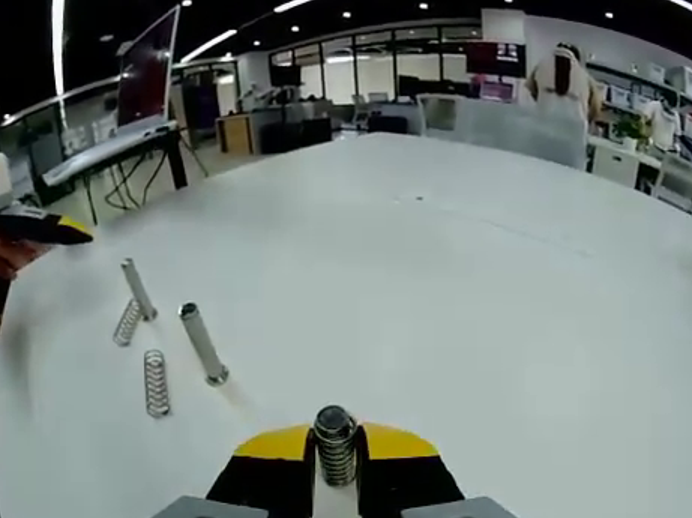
Operator: Of the two, point (575, 398) and point (326, 203), which one is farther back? Answer in a sentence.
Robot: Ranking point (575, 398) and point (326, 203) by depth, the farther comes out as point (326, 203).
Operator: Of the two, point (568, 243) and point (506, 310), which one is farther back? Answer in a sentence.
Robot: Ranking point (568, 243) and point (506, 310) by depth, the farther comes out as point (568, 243).
Operator: Of the two, point (505, 54) and point (404, 42), which one is farther back? Answer in a sentence.
Robot: Ranking point (505, 54) and point (404, 42) by depth, the farther comes out as point (404, 42).
